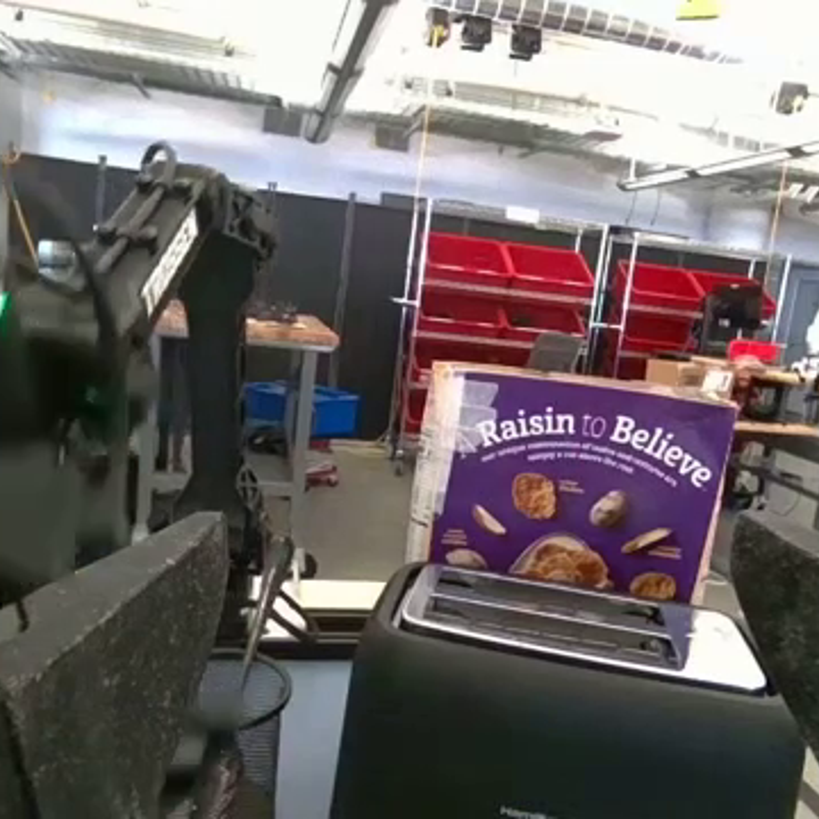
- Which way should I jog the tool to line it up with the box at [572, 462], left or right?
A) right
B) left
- A)
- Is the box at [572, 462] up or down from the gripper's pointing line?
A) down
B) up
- A)
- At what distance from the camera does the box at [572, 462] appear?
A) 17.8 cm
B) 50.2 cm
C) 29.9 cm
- B)
